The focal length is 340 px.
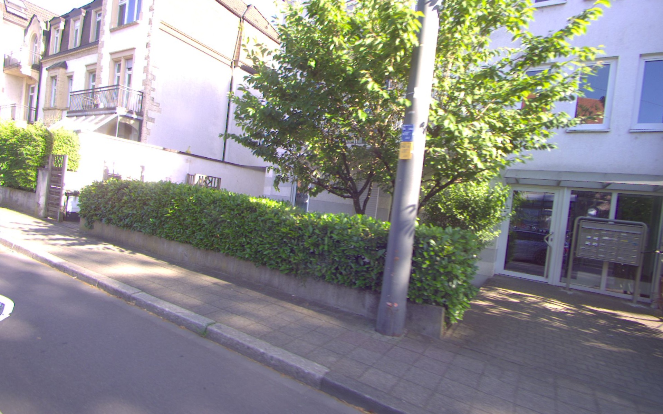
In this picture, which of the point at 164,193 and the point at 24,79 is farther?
the point at 24,79

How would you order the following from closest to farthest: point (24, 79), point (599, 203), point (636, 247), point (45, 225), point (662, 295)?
1. point (662, 295)
2. point (636, 247)
3. point (45, 225)
4. point (599, 203)
5. point (24, 79)

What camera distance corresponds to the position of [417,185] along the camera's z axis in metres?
4.00

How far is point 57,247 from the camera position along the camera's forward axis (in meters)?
6.88

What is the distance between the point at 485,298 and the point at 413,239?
271cm

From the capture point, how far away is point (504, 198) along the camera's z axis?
651 cm

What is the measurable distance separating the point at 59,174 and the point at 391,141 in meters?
9.63

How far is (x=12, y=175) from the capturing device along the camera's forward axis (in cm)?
1101

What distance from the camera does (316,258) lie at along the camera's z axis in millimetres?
4898

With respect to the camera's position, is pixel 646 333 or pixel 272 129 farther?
pixel 272 129

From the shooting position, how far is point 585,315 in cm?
547

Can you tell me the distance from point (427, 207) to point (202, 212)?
14.3 ft

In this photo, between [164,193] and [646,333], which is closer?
[646,333]

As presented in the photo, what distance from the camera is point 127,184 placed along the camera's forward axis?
304 inches

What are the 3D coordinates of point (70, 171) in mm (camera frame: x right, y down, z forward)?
(-8090, -1313, 10501)

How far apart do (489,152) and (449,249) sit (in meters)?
1.67

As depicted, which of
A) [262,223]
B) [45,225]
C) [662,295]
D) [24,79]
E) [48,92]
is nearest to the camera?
[262,223]

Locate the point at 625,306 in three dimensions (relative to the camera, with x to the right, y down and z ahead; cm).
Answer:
(532, 159, 621)

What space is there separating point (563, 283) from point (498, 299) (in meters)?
2.59

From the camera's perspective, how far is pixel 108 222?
26.3 feet

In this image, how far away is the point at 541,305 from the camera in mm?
5849

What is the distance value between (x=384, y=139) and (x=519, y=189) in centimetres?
380

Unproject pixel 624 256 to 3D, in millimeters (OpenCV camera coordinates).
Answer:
(5506, 730, 6445)
